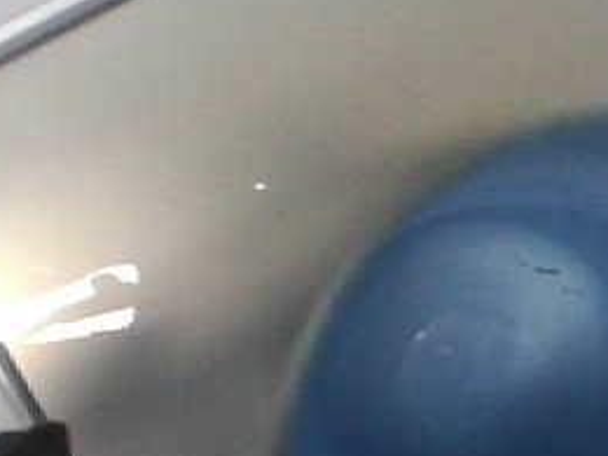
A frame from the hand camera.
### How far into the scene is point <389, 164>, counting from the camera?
18.6 cm from the camera.

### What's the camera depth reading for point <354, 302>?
Its depth is about 18.8 cm.

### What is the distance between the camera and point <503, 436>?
It's roughly 19.1 cm from the lens.

